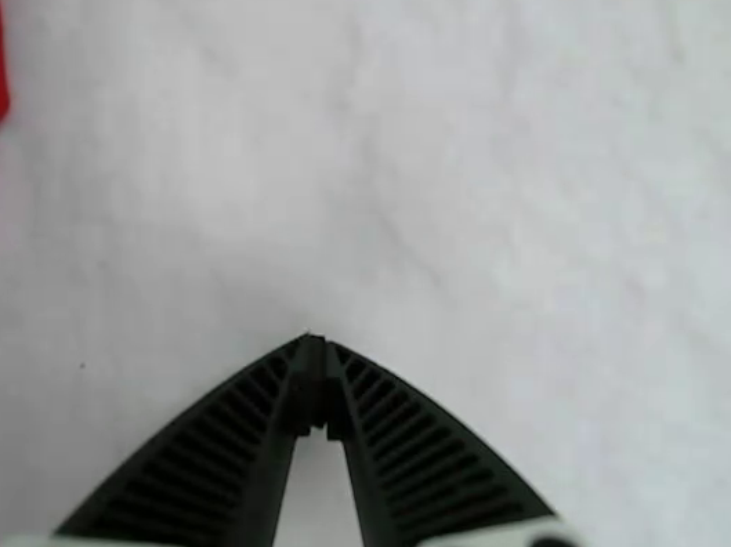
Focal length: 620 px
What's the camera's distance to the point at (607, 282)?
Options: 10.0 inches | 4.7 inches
4.7 inches
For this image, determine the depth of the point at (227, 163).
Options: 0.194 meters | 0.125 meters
0.125 meters
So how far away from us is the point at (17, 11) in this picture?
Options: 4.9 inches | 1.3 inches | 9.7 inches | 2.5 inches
4.9 inches
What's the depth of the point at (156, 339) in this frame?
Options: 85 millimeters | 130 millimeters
130 millimeters
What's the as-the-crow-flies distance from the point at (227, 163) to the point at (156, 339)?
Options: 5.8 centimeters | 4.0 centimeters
4.0 centimeters
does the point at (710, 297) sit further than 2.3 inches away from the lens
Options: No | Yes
Yes
